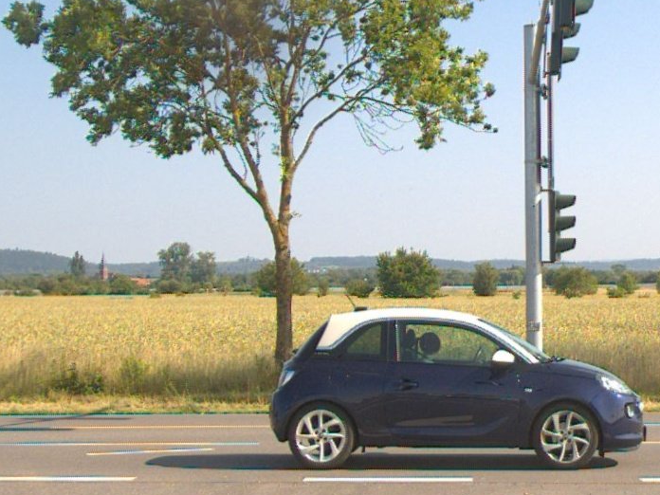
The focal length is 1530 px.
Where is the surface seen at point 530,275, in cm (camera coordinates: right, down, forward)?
(336, 45, 2552)

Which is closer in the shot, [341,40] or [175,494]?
[175,494]

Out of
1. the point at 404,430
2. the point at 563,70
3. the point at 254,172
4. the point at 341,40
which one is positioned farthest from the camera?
the point at 341,40

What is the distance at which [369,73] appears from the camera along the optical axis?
33.0 meters

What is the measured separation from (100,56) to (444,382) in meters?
18.6

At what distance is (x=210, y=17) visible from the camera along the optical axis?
106 ft

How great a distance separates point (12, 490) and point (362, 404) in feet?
10.9

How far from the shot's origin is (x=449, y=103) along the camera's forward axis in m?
34.8

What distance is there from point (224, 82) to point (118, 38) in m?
5.88

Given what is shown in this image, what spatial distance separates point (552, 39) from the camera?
22.8m

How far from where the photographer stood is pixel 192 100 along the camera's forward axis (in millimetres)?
37222

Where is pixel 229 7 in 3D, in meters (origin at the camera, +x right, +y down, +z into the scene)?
(-1.97, -4.58, 31.40)

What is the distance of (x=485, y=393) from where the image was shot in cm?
1431

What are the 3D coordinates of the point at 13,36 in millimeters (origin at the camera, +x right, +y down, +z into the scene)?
(-6462, -4123, 32799)

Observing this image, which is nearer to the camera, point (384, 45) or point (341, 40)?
point (384, 45)

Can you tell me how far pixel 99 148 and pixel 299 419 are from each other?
2285 centimetres

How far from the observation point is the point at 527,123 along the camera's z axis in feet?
84.3

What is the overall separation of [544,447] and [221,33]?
20.2 meters

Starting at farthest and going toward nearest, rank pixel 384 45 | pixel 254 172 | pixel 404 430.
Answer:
1. pixel 254 172
2. pixel 384 45
3. pixel 404 430

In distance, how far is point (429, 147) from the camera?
117ft

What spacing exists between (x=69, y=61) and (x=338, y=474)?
20174mm

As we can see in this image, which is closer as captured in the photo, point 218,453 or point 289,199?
point 218,453

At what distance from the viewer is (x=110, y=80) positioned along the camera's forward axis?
3442cm
